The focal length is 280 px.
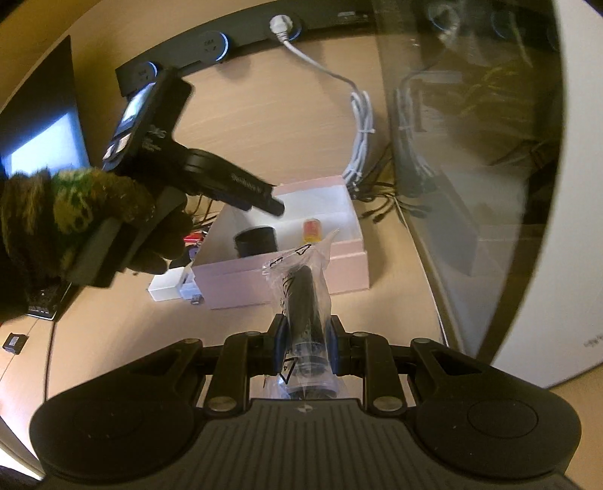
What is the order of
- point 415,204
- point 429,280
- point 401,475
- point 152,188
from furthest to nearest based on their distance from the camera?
point 415,204 > point 429,280 > point 152,188 > point 401,475

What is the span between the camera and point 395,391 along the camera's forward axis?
0.200ft

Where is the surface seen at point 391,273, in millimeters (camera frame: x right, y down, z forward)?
(105, 22, 336)

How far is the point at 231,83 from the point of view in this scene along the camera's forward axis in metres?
0.421

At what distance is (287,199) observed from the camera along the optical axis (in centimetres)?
45.8

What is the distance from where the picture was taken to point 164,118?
0.656 feet

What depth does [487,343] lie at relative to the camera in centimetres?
13.2

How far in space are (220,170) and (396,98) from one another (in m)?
0.258

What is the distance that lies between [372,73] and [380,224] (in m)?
0.259

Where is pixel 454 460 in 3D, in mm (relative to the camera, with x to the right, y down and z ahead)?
(28, 39, 37)

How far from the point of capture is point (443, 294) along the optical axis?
241 millimetres

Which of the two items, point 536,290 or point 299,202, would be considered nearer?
point 536,290

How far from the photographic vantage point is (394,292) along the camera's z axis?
12.23 inches

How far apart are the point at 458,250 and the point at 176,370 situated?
0.659 feet

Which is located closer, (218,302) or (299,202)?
(218,302)

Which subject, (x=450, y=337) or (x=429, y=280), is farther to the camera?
(x=429, y=280)

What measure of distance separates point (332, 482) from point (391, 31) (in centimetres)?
37.7

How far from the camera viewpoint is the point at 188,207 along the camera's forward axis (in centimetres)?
58.3

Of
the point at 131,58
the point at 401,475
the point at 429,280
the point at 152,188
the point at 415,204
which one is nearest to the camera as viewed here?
the point at 401,475

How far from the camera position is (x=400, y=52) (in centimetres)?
23.8

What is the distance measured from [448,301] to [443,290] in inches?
0.75

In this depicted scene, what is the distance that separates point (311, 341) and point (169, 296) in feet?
1.092

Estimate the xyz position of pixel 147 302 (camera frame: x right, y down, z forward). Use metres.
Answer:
(-0.246, 0.071, 0.384)
